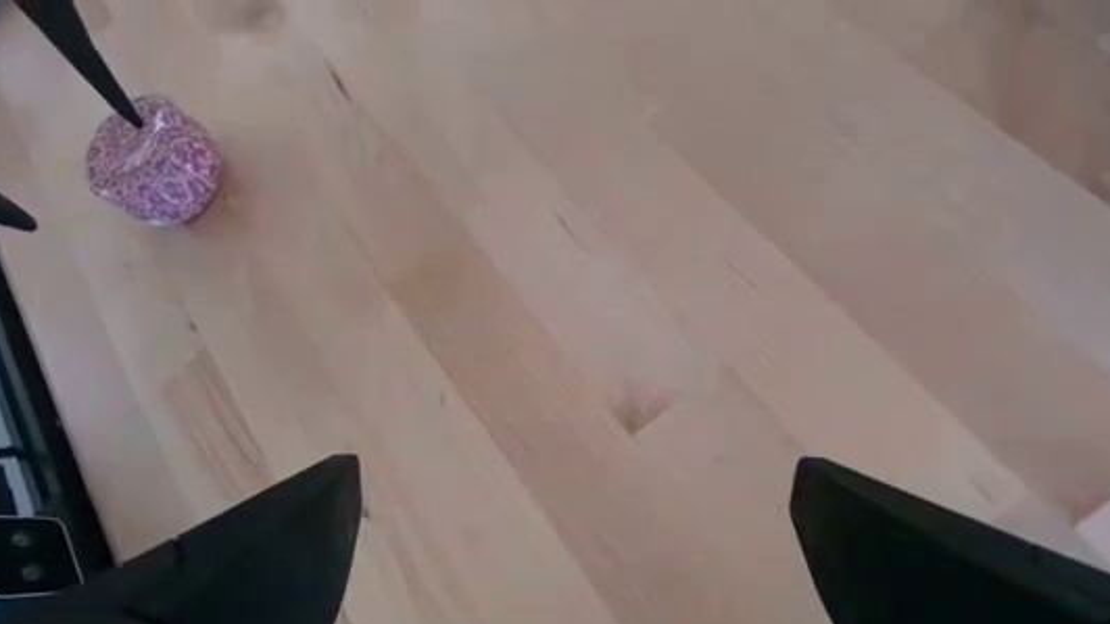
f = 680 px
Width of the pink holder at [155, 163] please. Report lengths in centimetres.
7
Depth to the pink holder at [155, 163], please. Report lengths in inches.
13
